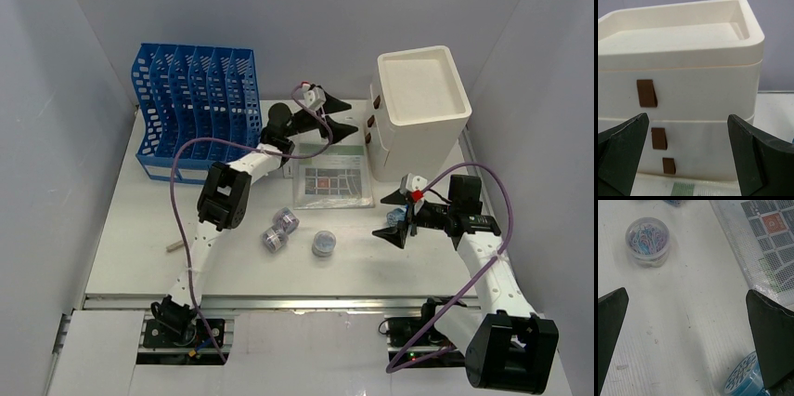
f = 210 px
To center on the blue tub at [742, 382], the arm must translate right.
